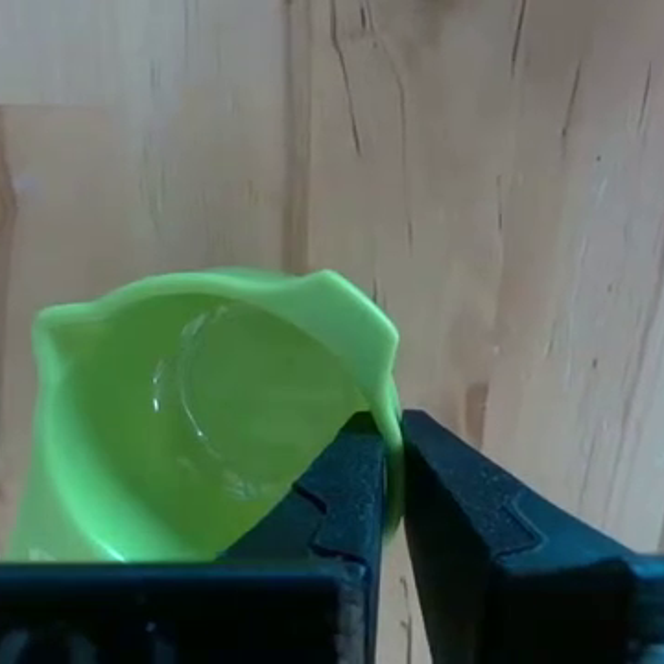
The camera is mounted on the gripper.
* **the green cup lateral offset from jaws:** left: 37 mm
* **fingertip approach distance the green cup:** 20 mm
